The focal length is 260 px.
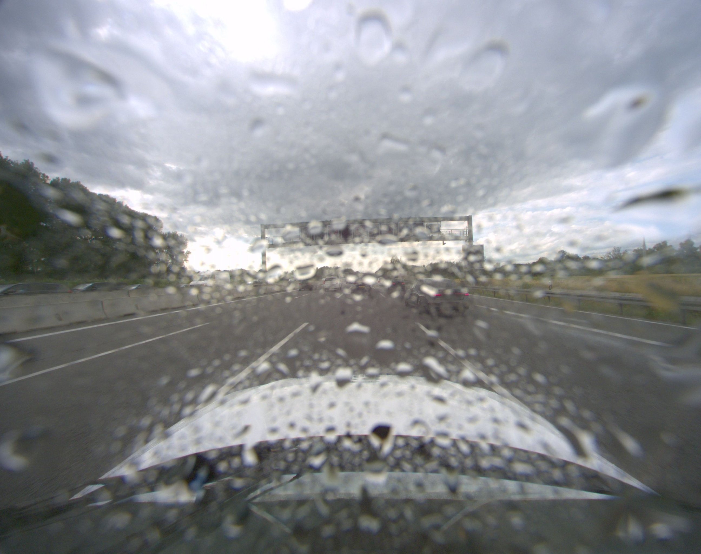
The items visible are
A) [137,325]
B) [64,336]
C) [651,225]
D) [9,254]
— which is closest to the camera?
[64,336]

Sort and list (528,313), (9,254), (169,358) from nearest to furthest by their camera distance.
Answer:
(169,358), (528,313), (9,254)

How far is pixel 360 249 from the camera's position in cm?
3362

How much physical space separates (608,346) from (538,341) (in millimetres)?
1275

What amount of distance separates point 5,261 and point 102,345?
10790cm

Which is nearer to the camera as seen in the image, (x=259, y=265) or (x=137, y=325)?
(x=137, y=325)

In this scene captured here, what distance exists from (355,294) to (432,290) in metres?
12.6

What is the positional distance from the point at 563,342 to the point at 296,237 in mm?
31426

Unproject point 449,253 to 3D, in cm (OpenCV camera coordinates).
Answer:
(1196, -277, 3330)

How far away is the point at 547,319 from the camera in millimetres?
9407

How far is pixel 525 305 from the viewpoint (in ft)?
46.4

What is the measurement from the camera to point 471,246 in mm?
31402

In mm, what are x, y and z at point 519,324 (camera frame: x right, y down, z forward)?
(5303, 1553, 8456)

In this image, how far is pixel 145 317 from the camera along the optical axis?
11.2 metres

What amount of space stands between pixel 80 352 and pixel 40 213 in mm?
115569

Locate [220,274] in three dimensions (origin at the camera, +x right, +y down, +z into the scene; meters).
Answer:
(-15.93, -0.05, 30.94)

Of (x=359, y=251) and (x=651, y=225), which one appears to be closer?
(x=651, y=225)

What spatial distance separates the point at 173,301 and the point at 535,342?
1659 centimetres

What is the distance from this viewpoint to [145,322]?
391 inches

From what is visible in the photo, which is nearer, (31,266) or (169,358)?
(169,358)

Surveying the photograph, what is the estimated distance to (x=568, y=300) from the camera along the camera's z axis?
14.1 metres

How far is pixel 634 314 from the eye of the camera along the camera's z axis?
10.4 m

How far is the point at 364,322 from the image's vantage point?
927cm
